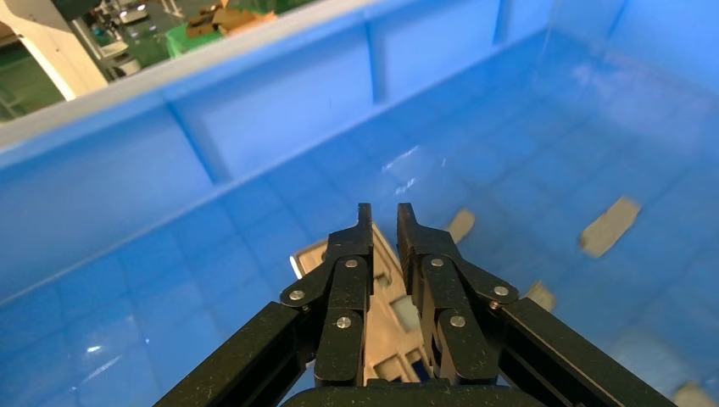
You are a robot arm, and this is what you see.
need distance the plate at (382, 305) to the point at (521, 90)

Somewhere around 19.5 centimeters.

What's the camera-distance offset of the point at (521, 90) beyond the point at (575, 179)?

The gap is 5.2 centimeters.

The plate at (382, 305) — depth?

Somewhere near 16.4 centimeters.

What's the additional depth of the point at (133, 43) compared with the point at (444, 177)?

It's 201.8 centimeters farther away.

The point at (147, 109) — depth?

16.8 centimeters from the camera.

The point at (133, 43) and the point at (444, 177): distance?

My estimate is 266.8 centimeters.

Compared with the point at (38, 53), is the point at (95, 169) farther from the camera? Reply YES or NO.

NO

